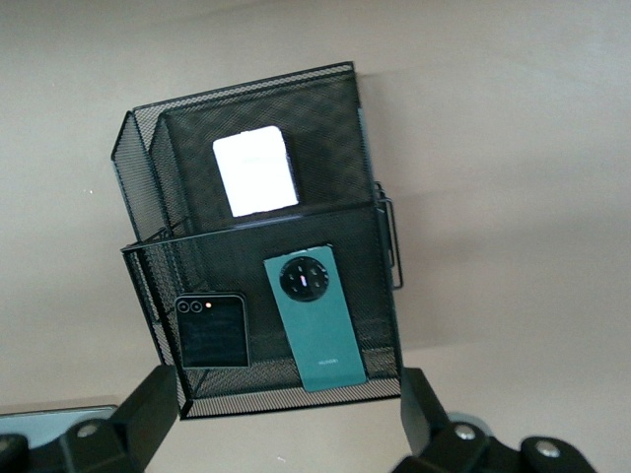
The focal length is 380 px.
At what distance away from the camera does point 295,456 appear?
598mm

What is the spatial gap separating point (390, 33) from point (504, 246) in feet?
0.958

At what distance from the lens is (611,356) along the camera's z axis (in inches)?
20.03

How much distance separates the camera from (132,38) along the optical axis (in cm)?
45.4

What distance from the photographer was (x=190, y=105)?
45.7 centimetres

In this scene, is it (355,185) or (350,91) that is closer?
(350,91)

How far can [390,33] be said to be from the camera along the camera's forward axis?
429 mm

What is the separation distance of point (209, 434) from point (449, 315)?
0.415 metres

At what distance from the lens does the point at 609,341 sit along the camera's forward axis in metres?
0.504

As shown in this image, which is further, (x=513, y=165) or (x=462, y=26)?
(x=513, y=165)

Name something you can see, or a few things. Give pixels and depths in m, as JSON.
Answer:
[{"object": "black phone", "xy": [209, 330], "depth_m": 0.393}, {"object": "lilac phone", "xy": [254, 170], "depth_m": 0.409}, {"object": "green phone", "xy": [315, 319], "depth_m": 0.379}]

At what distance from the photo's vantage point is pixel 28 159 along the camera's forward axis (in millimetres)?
505

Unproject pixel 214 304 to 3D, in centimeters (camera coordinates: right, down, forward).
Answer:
(-10.5, 6.7, 38.6)

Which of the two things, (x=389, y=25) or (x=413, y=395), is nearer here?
(x=413, y=395)

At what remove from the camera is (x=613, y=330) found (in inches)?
19.65

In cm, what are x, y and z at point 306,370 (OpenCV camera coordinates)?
(-1.2, 13.7, 39.6)

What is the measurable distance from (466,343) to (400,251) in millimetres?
162
